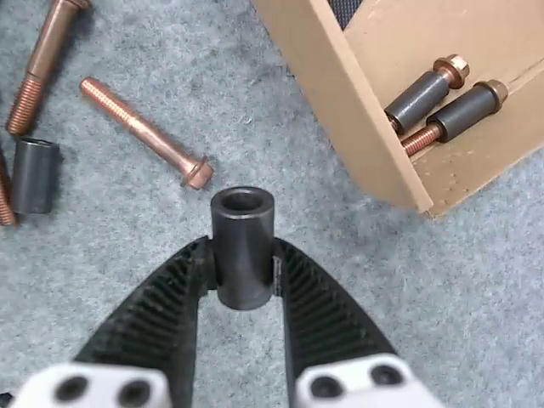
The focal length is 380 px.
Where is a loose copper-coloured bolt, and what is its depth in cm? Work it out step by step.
Pixel: (147, 133)
Opposite edges: (80, 87), (208, 180)
Size in pixels = sqrt((208 - 80)^2 + (180 - 87)^2) = 158 px
Actual size ≈ 7.4 cm
Depth = focal length * actual size / size in pixels = 380 * 7.4 / 158 = 17.8 cm
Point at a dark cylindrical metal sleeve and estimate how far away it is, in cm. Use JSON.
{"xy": [243, 223], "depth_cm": 11.5}
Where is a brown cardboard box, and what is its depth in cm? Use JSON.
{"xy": [340, 110], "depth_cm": 17.4}
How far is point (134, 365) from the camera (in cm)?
8.2
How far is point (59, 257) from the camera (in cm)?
20.2
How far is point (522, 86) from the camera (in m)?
0.227
